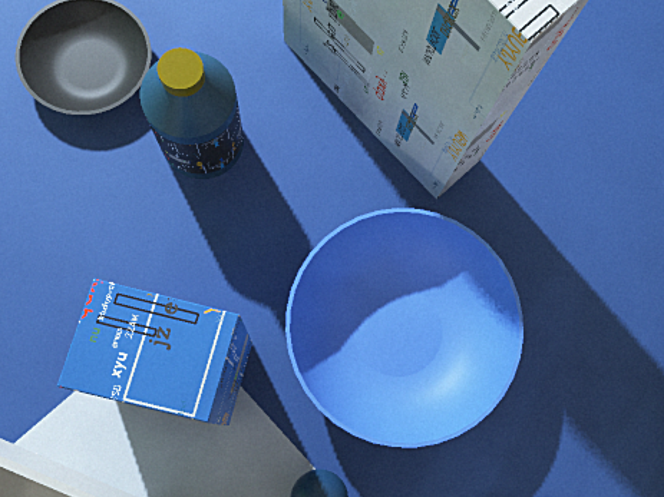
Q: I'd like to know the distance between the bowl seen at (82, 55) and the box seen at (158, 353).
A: Close to 319 mm.
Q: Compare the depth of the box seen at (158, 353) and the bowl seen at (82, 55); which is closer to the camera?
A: The box sits closer.
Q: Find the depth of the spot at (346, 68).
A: Estimated at 640 mm.
